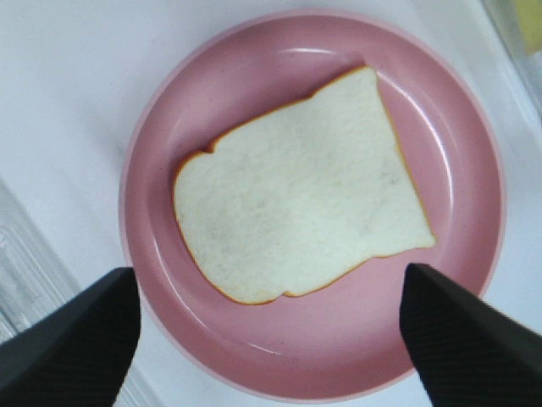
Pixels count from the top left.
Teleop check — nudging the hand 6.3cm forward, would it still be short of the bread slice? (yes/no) yes
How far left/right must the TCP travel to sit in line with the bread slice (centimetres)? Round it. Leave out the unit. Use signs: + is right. 2
